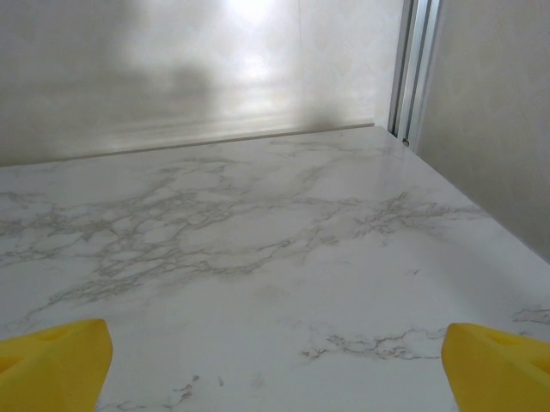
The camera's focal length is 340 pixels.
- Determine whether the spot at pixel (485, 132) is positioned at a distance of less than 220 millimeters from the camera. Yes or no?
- no
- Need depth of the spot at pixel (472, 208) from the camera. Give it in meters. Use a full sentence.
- Looking through the camera, the spot at pixel (472, 208) is about 0.325 meters away.
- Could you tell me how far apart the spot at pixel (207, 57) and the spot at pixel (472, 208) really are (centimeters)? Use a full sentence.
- Going straight from the spot at pixel (207, 57) to the spot at pixel (472, 208) covers 35.2 centimeters.
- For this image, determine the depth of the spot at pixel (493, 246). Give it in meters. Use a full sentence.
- Along the camera's viewing axis, the spot at pixel (493, 246) is 0.279 meters out.
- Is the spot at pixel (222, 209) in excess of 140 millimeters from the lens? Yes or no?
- yes
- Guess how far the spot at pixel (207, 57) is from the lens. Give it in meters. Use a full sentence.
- Relative to the camera, the spot at pixel (207, 57) sits at a depth of 0.428 meters.
